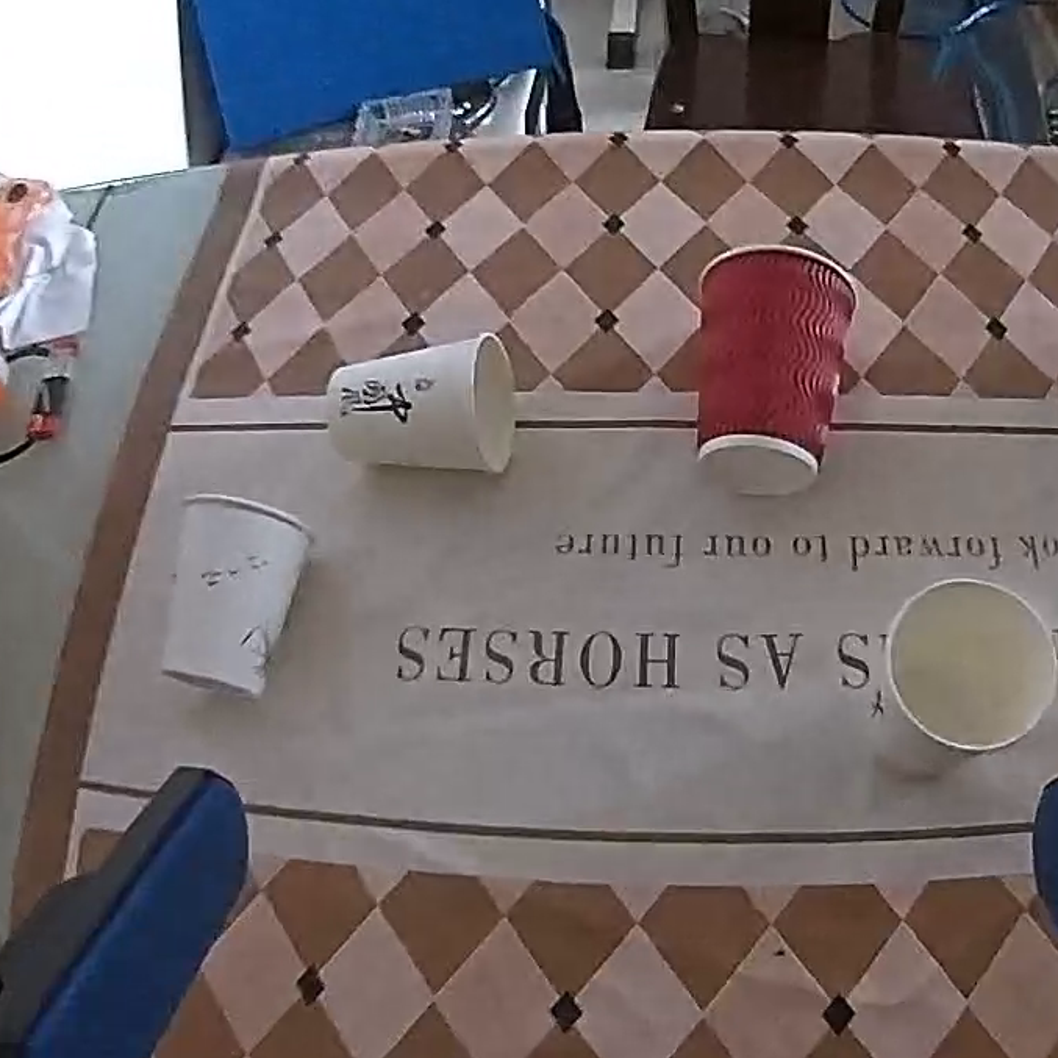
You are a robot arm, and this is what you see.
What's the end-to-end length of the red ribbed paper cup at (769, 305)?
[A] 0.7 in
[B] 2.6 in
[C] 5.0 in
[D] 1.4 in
C
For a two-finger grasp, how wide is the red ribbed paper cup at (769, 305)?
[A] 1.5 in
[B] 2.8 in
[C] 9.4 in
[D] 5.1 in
B
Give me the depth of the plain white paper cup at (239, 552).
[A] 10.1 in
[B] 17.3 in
B
